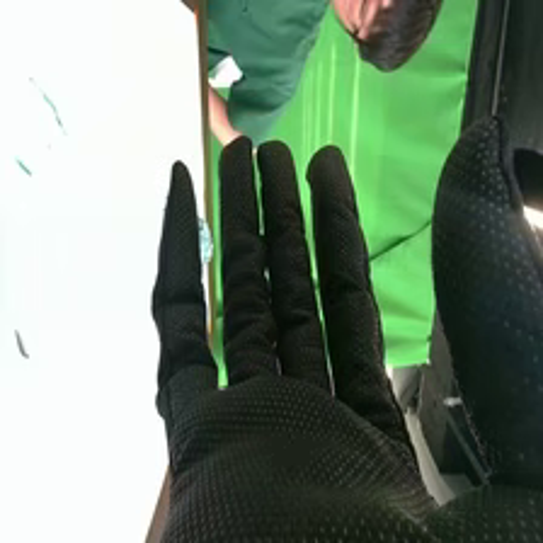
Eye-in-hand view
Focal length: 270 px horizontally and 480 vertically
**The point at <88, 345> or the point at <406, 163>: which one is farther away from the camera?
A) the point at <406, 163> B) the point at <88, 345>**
A) the point at <406, 163>

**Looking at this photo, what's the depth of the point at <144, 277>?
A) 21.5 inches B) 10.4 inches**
B) 10.4 inches

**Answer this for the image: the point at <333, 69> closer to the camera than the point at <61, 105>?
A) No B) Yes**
A) No

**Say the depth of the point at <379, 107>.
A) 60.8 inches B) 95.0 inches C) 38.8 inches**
A) 60.8 inches

